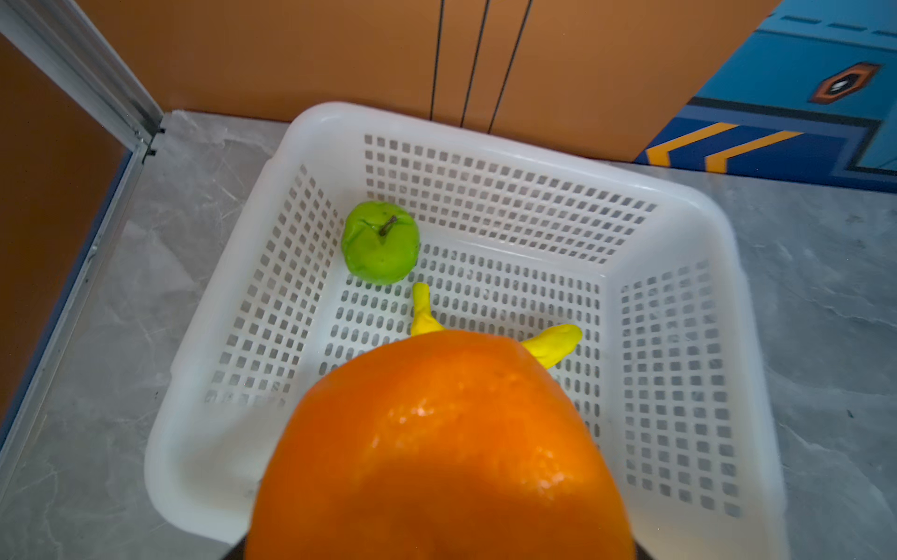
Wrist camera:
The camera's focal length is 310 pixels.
[request] Grasp planning: width of the apple? Don't use digits.
[reply] six centimetres
[request] what depth is the basket at
Don't use digits.
[reply] twenty-five centimetres
